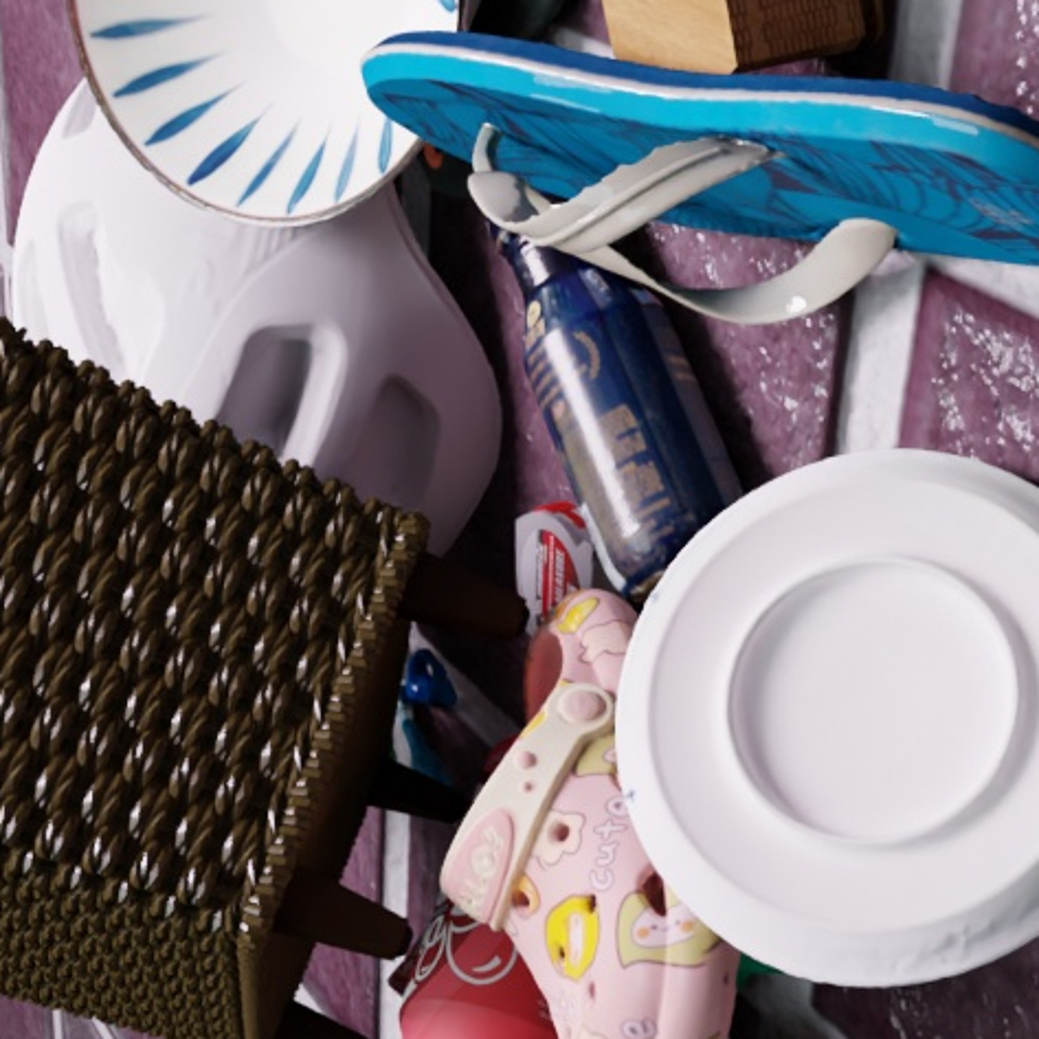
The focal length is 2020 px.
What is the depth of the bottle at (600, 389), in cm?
71.8
